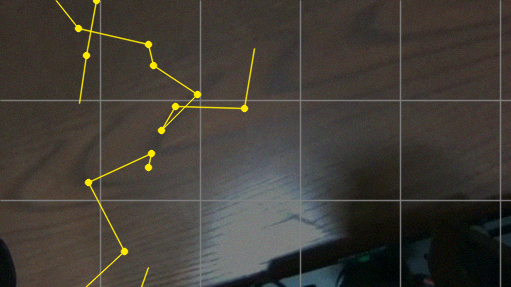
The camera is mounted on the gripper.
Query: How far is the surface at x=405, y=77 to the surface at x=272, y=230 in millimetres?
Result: 188
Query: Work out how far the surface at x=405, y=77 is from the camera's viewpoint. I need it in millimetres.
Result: 381
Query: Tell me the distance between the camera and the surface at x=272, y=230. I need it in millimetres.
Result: 415
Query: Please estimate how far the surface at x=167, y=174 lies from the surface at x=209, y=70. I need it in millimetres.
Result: 117
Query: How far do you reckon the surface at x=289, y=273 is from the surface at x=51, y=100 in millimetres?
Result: 312
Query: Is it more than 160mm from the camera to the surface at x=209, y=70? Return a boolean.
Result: true
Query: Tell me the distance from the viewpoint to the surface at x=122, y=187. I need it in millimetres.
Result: 437
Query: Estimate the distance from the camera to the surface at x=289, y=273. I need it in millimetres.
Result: 399
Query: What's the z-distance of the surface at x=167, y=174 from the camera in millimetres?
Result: 427
